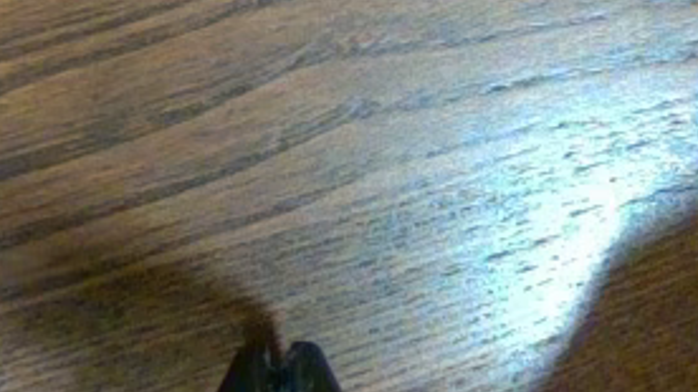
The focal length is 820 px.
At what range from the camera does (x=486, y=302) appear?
108 millimetres

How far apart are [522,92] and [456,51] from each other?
1.0 centimetres

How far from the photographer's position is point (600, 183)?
108 millimetres

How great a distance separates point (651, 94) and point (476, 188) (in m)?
0.026

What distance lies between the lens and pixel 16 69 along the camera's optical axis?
7.9cm

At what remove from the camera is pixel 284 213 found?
95mm

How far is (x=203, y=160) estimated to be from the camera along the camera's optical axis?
0.293 ft

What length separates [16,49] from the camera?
0.259 feet

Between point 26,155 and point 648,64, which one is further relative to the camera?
point 648,64

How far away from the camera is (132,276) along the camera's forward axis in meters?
0.091

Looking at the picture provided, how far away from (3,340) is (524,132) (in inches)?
2.54

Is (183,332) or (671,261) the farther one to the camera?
(671,261)

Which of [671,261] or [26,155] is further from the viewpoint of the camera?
[671,261]

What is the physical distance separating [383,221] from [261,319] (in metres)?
0.018

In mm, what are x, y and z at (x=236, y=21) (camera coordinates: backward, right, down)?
(-86, -12, -19)

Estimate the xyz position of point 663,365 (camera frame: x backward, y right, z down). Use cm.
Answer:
(-12.2, 4.4, 2.3)

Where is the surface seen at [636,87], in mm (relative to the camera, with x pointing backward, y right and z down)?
(-105, 36, -14)

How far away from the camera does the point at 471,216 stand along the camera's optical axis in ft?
0.338

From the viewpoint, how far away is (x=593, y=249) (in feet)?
0.365

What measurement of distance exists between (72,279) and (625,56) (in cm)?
7.1
